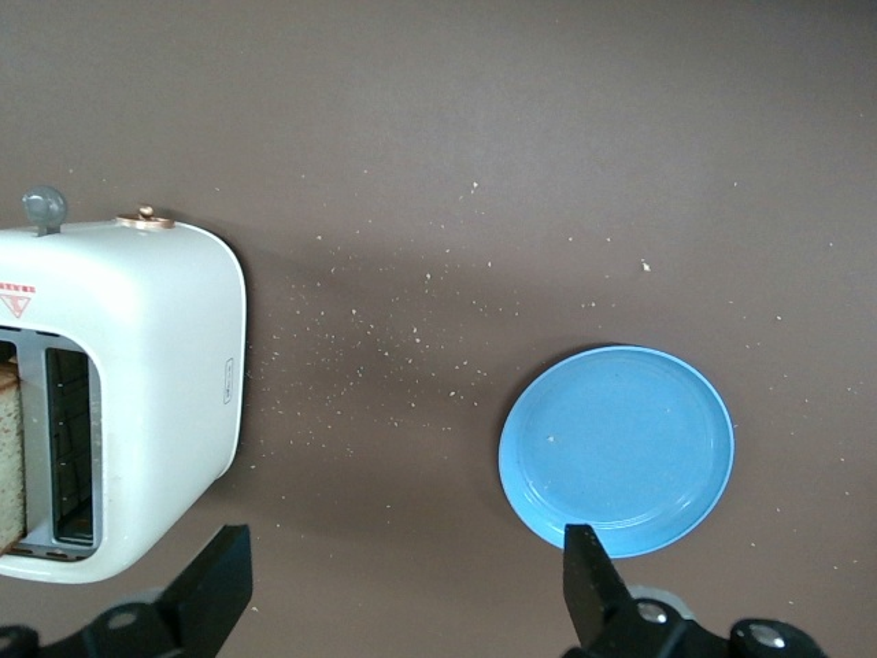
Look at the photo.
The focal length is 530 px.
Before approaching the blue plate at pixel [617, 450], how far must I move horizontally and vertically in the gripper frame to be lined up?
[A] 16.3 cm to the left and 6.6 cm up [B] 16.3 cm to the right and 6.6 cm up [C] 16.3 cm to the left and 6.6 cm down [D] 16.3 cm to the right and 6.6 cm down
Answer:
[D]
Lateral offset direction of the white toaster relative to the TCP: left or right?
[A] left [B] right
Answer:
[A]
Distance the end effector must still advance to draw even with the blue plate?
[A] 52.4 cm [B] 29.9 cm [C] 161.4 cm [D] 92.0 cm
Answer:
[B]
